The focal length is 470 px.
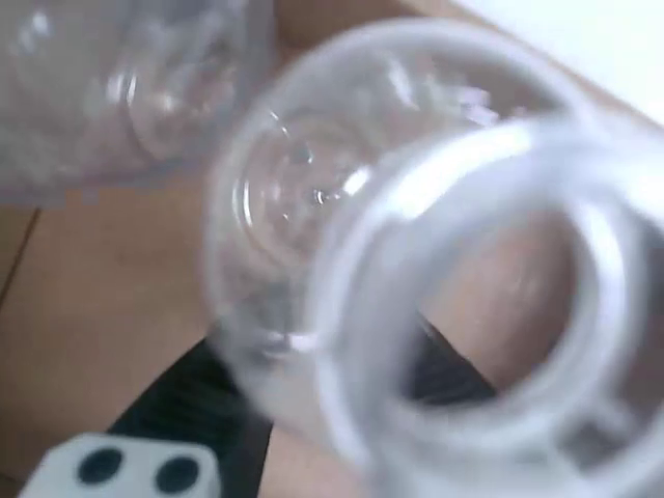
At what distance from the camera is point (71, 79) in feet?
0.41

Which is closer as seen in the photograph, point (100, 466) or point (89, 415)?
point (100, 466)

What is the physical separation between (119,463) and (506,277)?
0.377 feet

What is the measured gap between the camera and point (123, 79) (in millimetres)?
125

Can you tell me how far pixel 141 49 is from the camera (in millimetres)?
125

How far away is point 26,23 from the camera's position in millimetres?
122

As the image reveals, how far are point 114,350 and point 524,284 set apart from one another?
0.404 ft

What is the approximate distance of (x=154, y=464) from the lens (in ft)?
0.25

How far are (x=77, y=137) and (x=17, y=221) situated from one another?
0.03m

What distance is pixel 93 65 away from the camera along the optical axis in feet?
0.41

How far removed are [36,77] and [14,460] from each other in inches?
4.22

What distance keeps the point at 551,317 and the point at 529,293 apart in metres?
0.01

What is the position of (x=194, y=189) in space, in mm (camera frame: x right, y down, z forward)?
(-41, -17, 132)

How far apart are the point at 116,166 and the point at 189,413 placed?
0.07 meters

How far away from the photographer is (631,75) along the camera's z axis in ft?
0.47

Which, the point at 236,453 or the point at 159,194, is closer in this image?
the point at 236,453

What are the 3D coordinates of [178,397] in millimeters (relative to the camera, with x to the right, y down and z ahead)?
(-34, 31, 99)

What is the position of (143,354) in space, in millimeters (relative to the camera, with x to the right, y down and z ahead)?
(-56, 30, 133)

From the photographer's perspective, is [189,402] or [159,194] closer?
[189,402]

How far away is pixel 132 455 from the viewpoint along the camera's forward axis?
77 millimetres

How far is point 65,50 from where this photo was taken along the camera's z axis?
0.405ft
